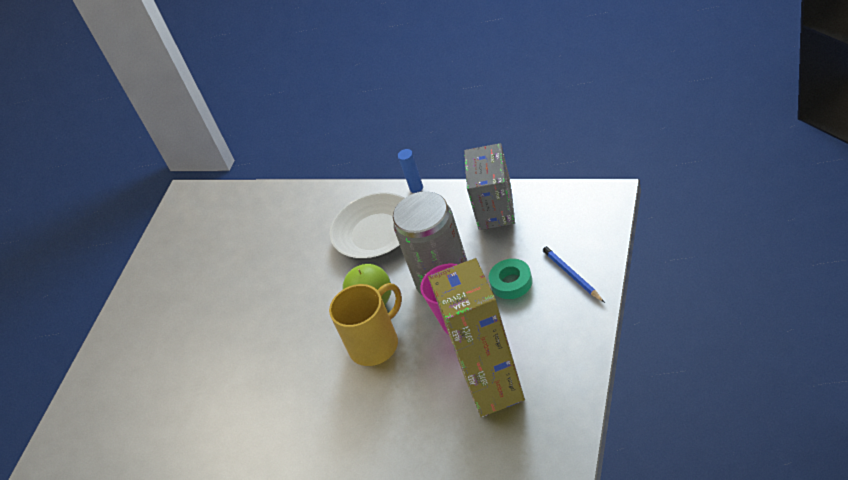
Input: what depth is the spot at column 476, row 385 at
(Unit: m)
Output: 1.33 metres.
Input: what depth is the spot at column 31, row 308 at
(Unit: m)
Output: 2.82 metres.
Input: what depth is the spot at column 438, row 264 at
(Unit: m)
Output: 1.48 metres.
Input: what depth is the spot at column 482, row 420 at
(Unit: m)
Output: 1.38 metres.
